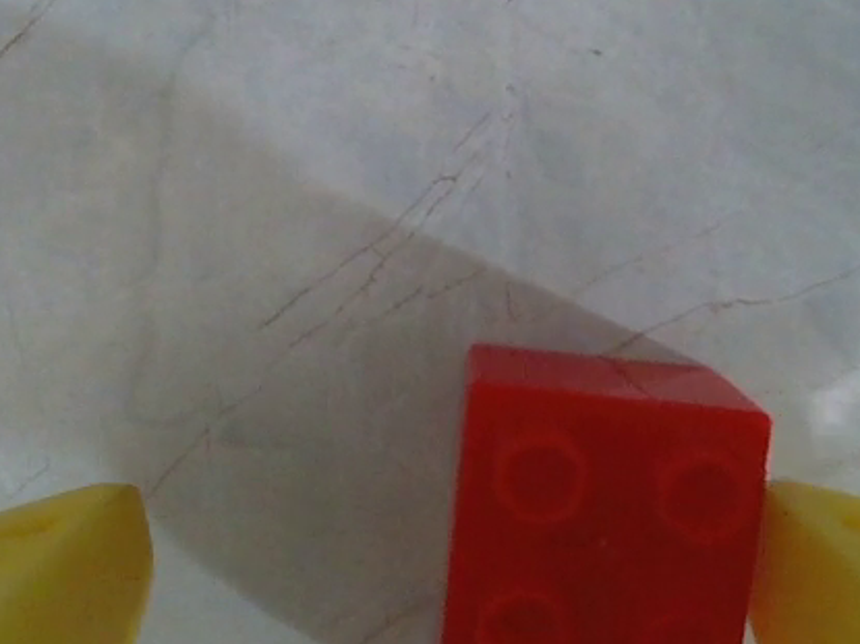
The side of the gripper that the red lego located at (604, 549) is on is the right.
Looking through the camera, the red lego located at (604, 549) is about 81 mm away.
